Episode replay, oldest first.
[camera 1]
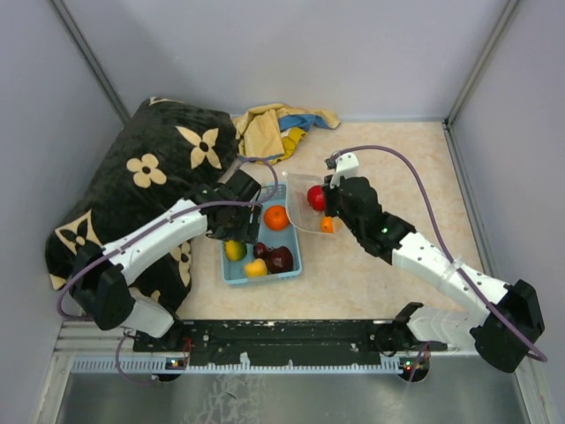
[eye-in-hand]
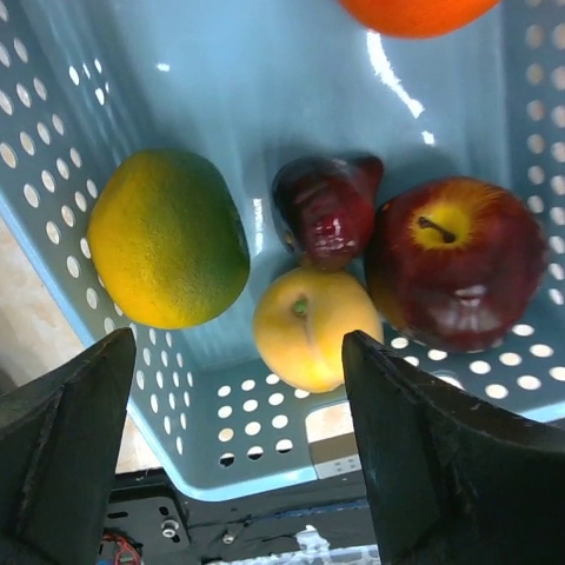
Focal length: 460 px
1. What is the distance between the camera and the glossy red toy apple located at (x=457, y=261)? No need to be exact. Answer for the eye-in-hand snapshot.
18 cm
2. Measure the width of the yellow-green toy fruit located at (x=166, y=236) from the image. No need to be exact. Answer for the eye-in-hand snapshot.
6 cm
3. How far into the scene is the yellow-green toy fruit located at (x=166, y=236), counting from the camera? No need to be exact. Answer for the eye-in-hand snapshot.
16 cm
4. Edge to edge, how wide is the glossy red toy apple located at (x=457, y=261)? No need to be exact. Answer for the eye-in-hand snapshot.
7 cm
